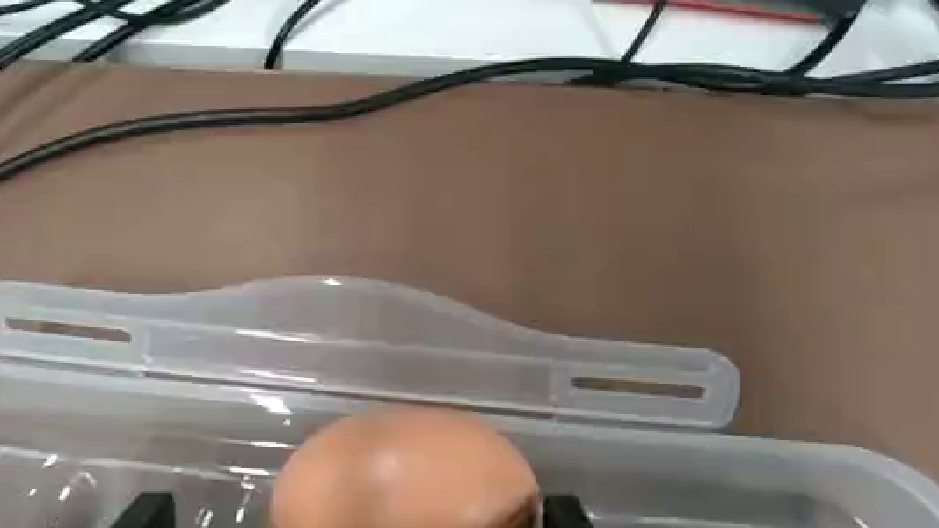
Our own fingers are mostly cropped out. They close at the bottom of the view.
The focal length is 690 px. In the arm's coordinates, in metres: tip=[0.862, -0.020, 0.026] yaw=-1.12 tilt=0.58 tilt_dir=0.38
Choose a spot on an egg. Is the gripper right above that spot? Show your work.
Egg: pixel (403, 507)
Spot straight below the gripper: (362, 509)
Gap right in the picture ≈ 0.009 m
Gap up in the picture ≈ -0.003 m
Picture right, in the arm's axes = (cos(yaw), sin(yaw)) = (cos(-1.12), sin(-1.12)) = (0.436, -0.900)
Picture up, in the arm's axes = (-sin(yaw), cos(yaw)) = (0.900, 0.436)
Move = gap right × picture right + gap up × picture up = 0.009 × (0.436, -0.900) + (-0.003) × (0.900, 0.436) = (0.001, -0.009) m
Target = tip + move = (0.862, -0.020) + (0.001, -0.009) = (0.863, -0.029) m
Length of the move = √(0.001² + (-0.009)²) = 0.009 m
Lined up (within 0.02 m)? 0.009 < 0.02, so yes
